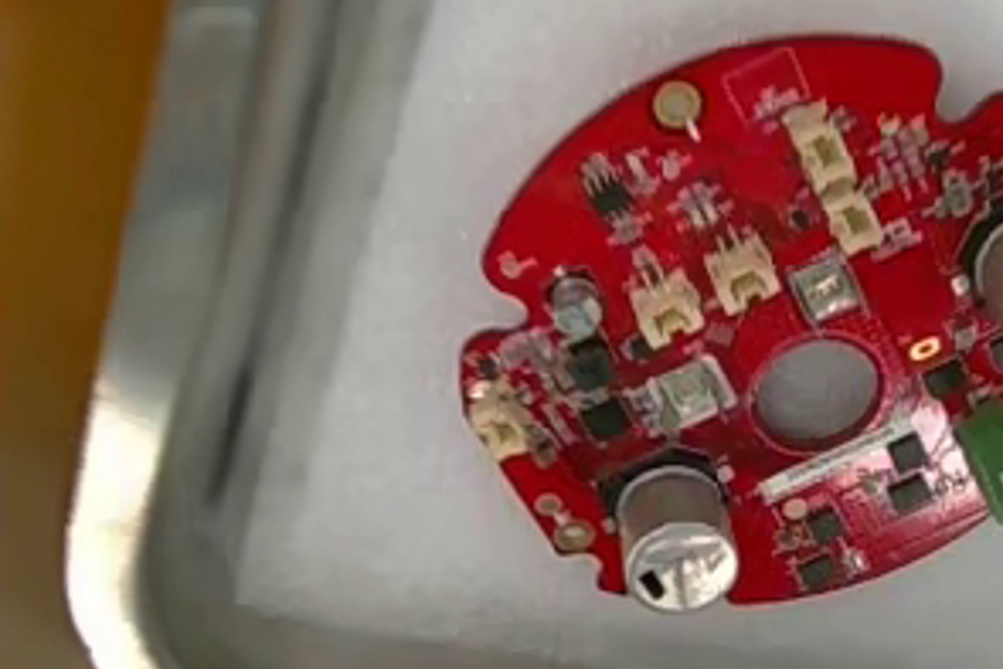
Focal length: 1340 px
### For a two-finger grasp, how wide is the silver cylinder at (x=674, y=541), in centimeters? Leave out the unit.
1.5

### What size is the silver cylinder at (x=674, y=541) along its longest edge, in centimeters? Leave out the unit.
2.1

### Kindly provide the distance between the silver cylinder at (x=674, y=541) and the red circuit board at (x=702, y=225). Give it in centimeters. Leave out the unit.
4.5

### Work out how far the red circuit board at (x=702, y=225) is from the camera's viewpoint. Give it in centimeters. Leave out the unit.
17.7

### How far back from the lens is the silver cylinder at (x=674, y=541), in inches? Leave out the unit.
7.3

